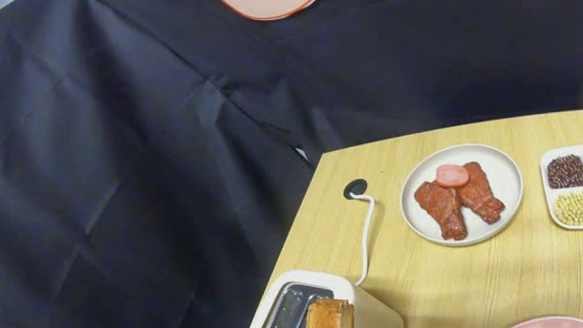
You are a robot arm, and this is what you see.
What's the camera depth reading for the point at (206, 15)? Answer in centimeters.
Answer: 75.5
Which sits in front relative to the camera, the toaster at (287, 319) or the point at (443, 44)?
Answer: toaster at (287, 319)
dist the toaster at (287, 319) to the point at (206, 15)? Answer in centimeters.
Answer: 84.3
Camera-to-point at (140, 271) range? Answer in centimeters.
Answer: 75.0
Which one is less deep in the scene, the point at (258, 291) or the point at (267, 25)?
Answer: point at (267, 25)
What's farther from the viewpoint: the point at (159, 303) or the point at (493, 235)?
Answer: point at (159, 303)
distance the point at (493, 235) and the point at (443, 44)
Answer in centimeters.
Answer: 45.4
